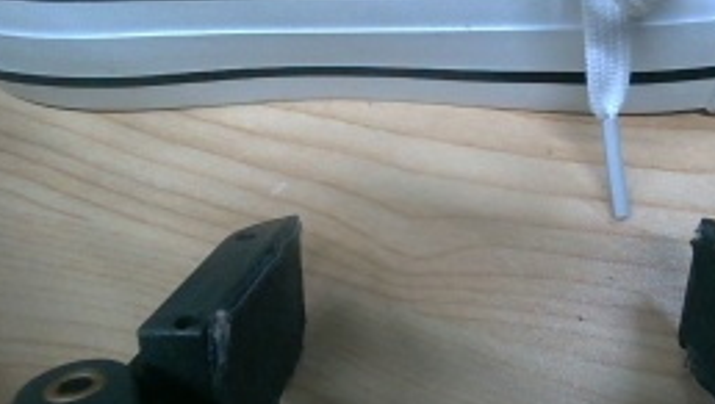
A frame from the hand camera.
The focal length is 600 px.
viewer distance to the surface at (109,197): 5.2 in
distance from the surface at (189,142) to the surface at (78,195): 1.0 in
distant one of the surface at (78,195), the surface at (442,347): the surface at (78,195)
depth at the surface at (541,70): 4.7 in
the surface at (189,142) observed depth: 5.4 in
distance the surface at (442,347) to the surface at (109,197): 3.0 in
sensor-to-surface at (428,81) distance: 5.0 in
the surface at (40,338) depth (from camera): 4.6 in
